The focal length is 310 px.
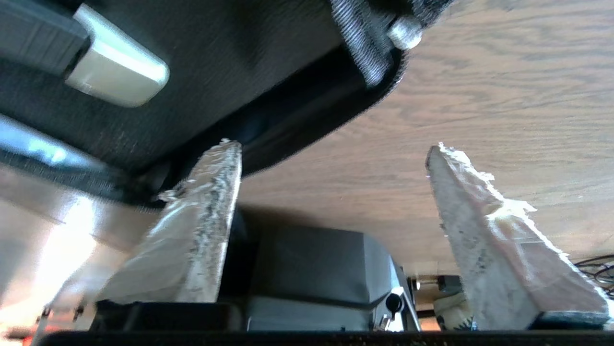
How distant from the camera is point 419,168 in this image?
0.412 m

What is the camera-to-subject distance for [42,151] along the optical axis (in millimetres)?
177

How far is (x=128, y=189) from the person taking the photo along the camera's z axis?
0.208 m

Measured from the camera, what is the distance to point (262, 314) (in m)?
0.388

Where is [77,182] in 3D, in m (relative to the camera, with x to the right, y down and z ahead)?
(-0.143, 0.005, 0.189)

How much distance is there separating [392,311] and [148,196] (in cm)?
38.5

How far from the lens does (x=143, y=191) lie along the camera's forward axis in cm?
21.1

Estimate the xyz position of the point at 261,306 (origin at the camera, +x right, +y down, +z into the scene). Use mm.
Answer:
(-59, 167, 390)

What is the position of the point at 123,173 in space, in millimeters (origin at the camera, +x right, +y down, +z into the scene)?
(-125, -1, 208)

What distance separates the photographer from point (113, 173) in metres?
0.203

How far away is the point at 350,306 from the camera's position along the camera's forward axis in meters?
0.418

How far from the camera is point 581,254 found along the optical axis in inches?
26.33

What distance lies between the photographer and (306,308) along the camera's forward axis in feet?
1.314
